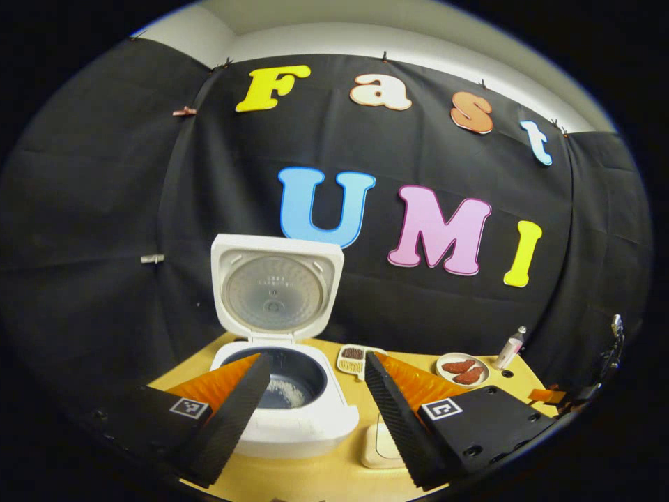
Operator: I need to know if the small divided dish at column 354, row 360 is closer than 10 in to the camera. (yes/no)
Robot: no
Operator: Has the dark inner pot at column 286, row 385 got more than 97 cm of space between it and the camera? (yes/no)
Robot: no
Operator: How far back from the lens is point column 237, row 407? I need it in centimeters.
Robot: 7.4 cm
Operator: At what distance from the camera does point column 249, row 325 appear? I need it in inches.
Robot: 17.0 in
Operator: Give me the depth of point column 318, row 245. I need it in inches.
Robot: 16.0 in
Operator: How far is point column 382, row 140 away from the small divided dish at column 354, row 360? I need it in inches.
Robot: 33.0 in
